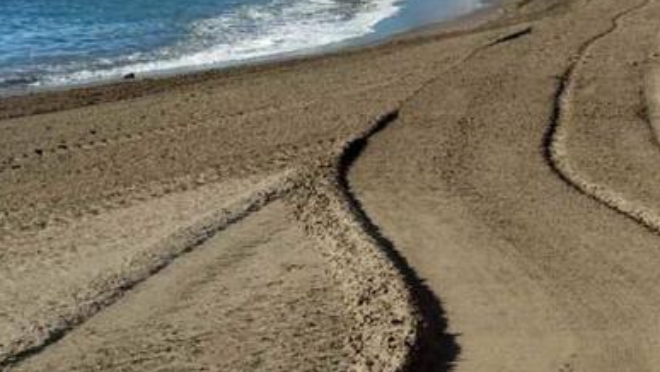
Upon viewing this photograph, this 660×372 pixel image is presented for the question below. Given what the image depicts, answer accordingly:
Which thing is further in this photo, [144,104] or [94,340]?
[144,104]

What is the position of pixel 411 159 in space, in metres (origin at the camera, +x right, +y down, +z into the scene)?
(0.69, -0.22, 12.38)

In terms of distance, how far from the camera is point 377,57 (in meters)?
22.3

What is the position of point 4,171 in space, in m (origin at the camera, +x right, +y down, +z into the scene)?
(-2.87, -0.13, 13.29)

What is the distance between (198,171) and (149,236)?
9.17 feet

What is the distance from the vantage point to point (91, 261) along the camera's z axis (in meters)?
9.26

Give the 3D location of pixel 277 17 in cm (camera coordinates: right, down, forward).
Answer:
(-124, -395, 3461)

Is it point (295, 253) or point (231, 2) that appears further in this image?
point (231, 2)

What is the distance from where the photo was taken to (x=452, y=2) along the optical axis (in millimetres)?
36684

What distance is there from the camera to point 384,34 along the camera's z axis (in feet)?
91.7

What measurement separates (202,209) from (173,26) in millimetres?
22808

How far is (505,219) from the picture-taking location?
9.63 m

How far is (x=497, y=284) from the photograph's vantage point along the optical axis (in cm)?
787

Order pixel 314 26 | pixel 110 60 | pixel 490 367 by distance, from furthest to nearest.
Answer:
1. pixel 314 26
2. pixel 110 60
3. pixel 490 367

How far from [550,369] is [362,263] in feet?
7.79

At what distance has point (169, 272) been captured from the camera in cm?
868

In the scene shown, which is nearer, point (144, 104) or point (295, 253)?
point (295, 253)

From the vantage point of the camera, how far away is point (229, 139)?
1447 centimetres

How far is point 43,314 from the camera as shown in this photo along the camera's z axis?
7904 mm

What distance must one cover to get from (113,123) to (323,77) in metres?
4.35

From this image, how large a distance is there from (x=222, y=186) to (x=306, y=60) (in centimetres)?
1138

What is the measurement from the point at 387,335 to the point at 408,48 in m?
16.8

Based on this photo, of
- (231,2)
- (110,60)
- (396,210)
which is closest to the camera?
(396,210)
